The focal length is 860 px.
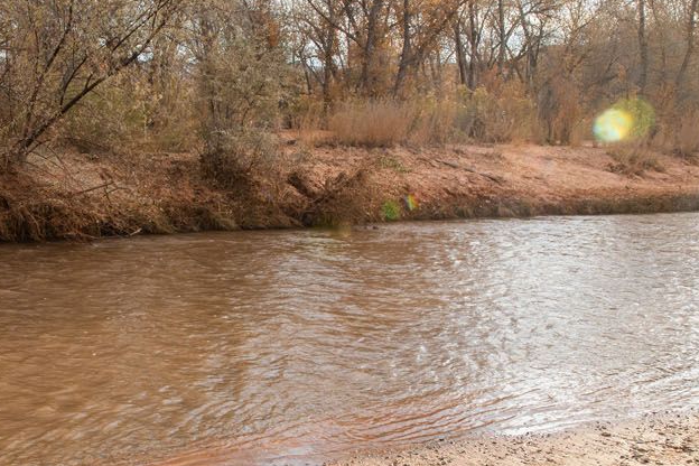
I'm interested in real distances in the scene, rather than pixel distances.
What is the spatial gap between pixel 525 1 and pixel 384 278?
98.5 feet

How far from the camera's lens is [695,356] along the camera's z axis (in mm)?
6976

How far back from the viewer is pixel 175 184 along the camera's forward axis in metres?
14.4

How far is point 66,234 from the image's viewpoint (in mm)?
12731

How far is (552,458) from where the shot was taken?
4510mm

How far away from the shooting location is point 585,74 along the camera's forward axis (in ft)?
128

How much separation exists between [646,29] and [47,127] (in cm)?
3075

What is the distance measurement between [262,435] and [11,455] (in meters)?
1.39

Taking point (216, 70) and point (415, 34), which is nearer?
point (216, 70)

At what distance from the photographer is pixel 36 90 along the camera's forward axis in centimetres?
1168

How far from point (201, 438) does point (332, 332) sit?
9.16ft

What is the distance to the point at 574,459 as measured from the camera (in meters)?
4.50

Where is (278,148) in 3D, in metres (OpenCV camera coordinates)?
(-1.31, -1.51, 15.39)

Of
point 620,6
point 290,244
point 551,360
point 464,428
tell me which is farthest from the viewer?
point 620,6

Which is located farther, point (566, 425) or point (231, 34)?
point (231, 34)

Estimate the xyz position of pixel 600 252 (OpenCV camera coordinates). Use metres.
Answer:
(3.55, 0.30, 12.88)

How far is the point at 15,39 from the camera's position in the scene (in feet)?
36.8

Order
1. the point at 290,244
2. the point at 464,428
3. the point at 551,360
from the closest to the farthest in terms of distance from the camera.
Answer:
the point at 464,428 < the point at 551,360 < the point at 290,244

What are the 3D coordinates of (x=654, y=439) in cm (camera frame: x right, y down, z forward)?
(165, 114, 490)

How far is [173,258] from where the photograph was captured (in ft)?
37.5

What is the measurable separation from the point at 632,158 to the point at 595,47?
59.5ft

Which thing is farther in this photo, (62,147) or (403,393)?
(62,147)

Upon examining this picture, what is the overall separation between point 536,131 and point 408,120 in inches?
205
